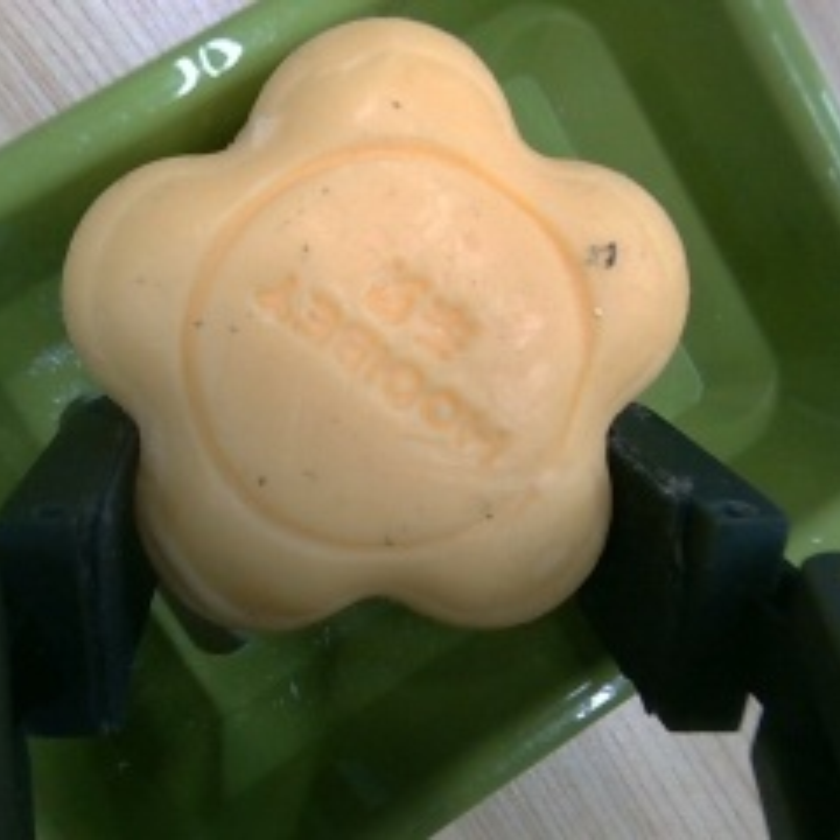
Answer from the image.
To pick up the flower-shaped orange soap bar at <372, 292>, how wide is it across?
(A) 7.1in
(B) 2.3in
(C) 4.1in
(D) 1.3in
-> (B)
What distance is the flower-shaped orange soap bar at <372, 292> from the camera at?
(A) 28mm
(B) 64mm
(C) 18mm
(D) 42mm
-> (B)
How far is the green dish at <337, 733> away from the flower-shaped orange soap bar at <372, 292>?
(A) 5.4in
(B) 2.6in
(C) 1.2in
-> (B)
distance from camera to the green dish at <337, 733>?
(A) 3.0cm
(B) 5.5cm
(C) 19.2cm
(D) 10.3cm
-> (D)
